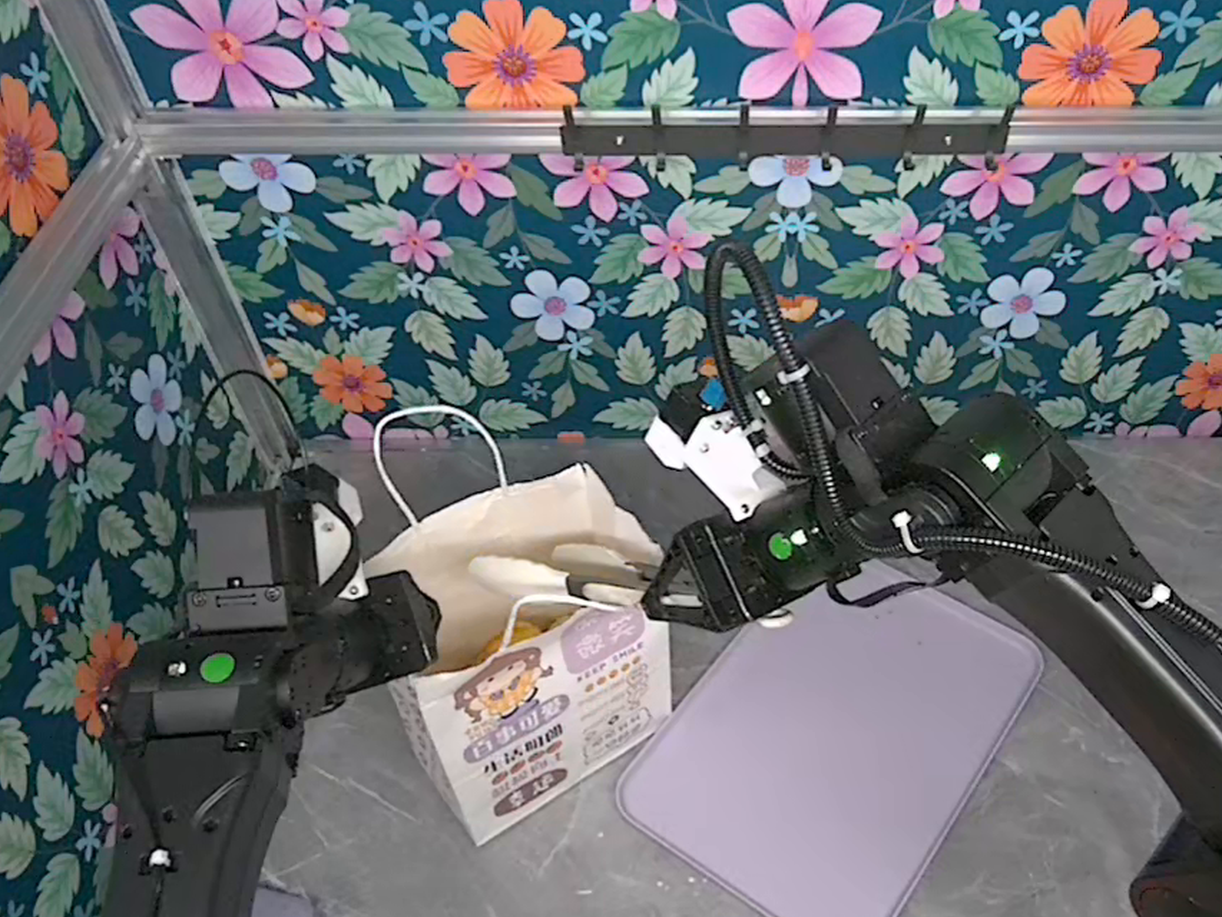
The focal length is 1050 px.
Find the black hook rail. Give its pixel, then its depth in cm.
(659, 138), 93.6 cm
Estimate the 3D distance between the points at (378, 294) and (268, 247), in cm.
11.3
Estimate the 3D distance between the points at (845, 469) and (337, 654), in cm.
31.5
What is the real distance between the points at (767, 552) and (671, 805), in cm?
42.6
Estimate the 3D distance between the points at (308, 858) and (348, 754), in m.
0.10
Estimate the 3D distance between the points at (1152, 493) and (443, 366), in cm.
81.5
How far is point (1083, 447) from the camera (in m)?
1.24
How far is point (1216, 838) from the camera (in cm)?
50.2
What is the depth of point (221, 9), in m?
0.88
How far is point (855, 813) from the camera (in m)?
0.94
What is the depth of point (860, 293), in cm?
111.7
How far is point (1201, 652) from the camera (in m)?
0.49
